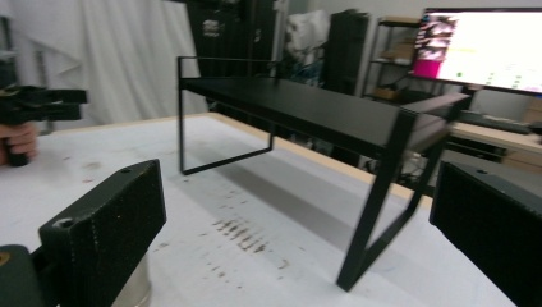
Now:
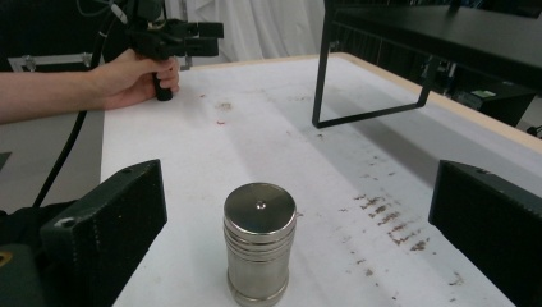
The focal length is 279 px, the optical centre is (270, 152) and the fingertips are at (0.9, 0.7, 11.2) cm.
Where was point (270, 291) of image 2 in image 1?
[132, 300]
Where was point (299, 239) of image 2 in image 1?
[164, 263]
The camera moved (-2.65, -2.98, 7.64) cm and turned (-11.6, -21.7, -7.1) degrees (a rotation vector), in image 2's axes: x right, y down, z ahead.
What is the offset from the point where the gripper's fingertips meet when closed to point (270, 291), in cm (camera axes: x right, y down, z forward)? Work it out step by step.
Same point in image 1: (132, 300)
Lens distortion: small
Corrected for the turn = (132, 300) rotated by (11.6, 21.7, 7.1) degrees = (242, 214)
Disparity in y = 214 - 291 = -77 px
Pixels from centre = 214 - 152 = 62 px
Depth = (focal length × move down - pixels from centre × move ahead) / disparity = (279 × (-2.98) - 62 × 7.64) / (-77) = (-831.42 - 473.68) / (-77) = -1305.1 / (-77) = 16.9 cm
Right of the camera = (x - centre x) × depth / focal length = (270 - 270) × 16.9 / 279 = 0.0 cm
Down from the camera = (y - centre y) × depth / focal length = (291 - 152) × 16.9 / 279 = 8.4 cm
Offset = (right, down, depth) - fingertips = (0.0, 8.4, 16.9) - (0.9, 0.7, 11.2) = (-0.9, 7.7, 5.7) cm
Between the fingers? no
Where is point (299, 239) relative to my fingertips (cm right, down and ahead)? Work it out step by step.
Same point in image 1: (164, 263)
Lens distortion: small
Corrected for the turn = (164, 263) rotated by (11.6, 21.7, 7.1) degrees = (269, 190)
Disparity in y = 190 - 239 = -49 px
Pixels from centre = 190 - 152 = 38 px
Depth = (focal length × move down - pixels from centre × move ahead) / disparity = (279 × (-2.98) - 38 × 7.64) / (-49) = (-831.42 - 290.32) / (-49) = -1121.74 / (-49) = 22.9 cm
Right of the camera = (x - centre x) × depth / focal length = (299 - 270) × 22.9 / 279 = 2.4 cm
Down from the camera = (y - centre y) × depth / focal length = (239 - 152) × 22.9 / 279 = 7.1 cm
Offset = (right, down, depth) - fingertips = (2.4, 7.1, 22.9) - (0.9, 0.7, 11.2) = (1.5, 6.4, 11.7) cm
Between the fingers? no
